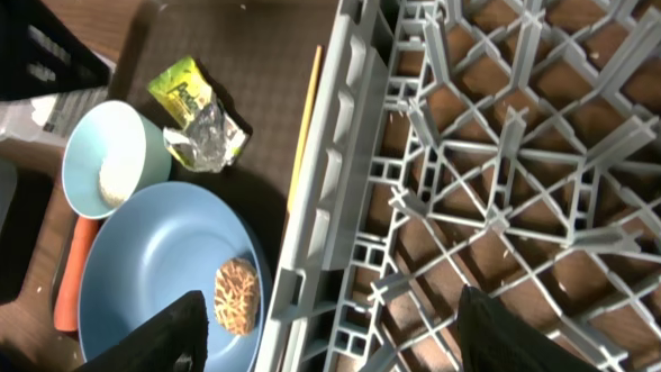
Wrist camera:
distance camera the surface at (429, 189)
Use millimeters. Somewhere near 269 millimeters.
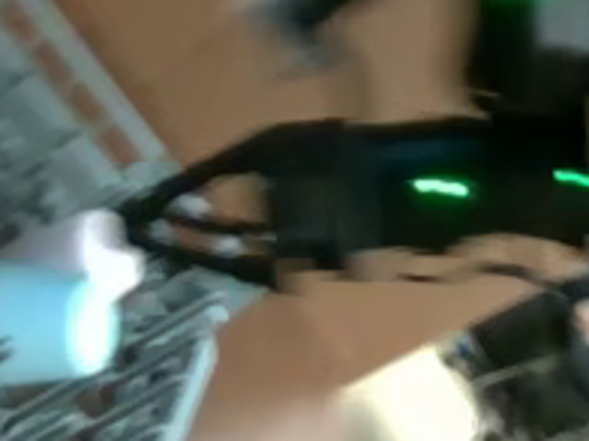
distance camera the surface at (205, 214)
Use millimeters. Somewhere near 422 millimeters.
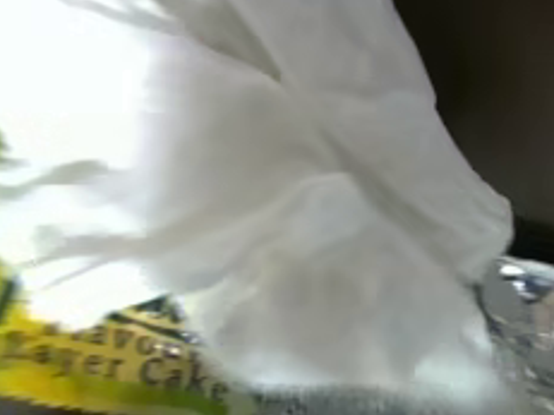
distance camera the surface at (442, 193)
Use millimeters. Somewhere near 116 millimeters.
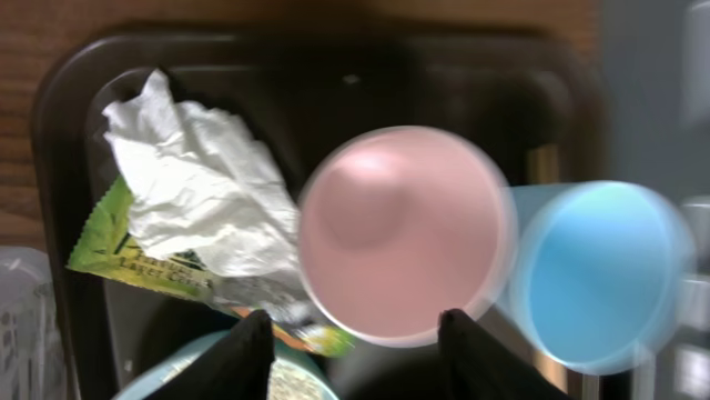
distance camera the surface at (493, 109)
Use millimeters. Somewhere near 213 millimeters.
